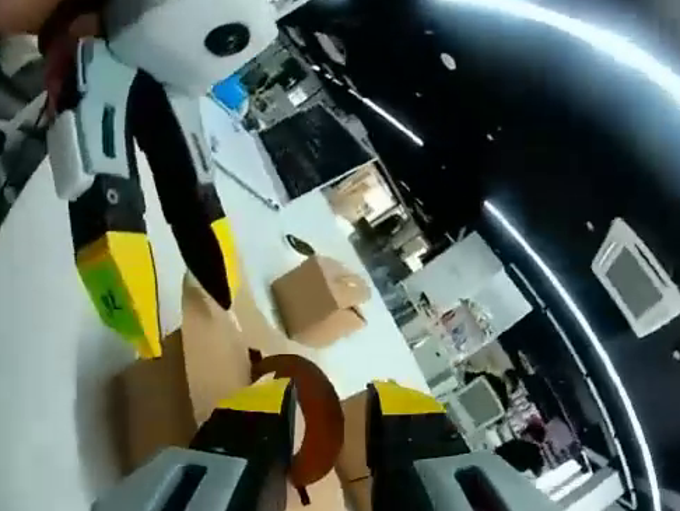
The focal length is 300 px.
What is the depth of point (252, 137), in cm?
86.4
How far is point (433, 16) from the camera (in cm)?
229.9
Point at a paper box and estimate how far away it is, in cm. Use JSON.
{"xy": [318, 297], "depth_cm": 38.0}
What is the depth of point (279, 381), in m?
0.104
